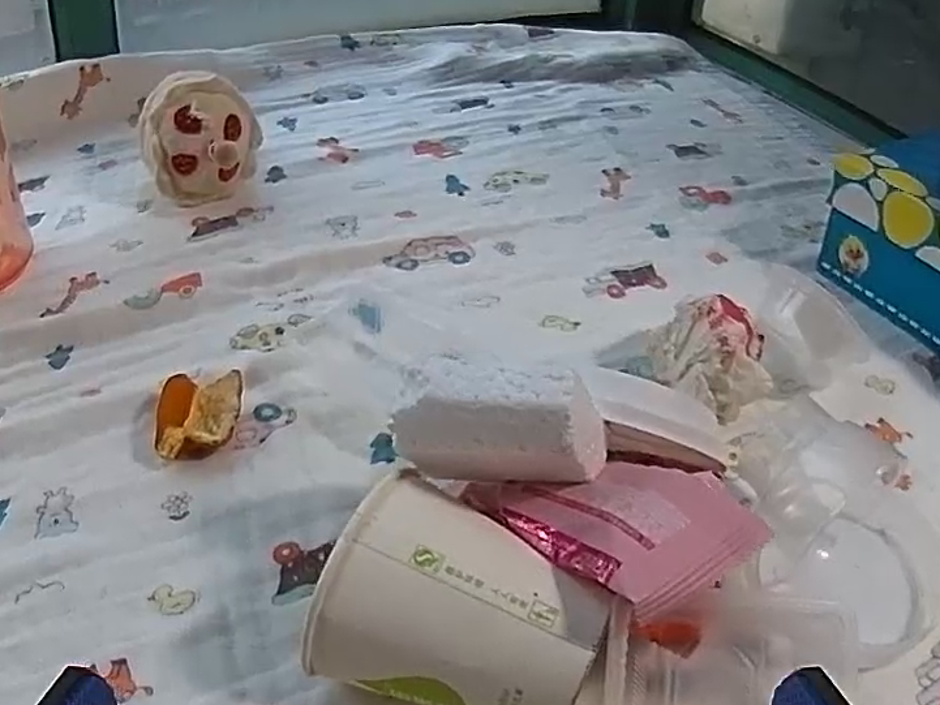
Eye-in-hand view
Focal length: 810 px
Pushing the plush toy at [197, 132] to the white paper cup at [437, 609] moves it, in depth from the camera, closer
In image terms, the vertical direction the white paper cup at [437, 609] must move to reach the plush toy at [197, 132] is up.
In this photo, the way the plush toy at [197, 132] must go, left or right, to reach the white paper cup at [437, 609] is right.
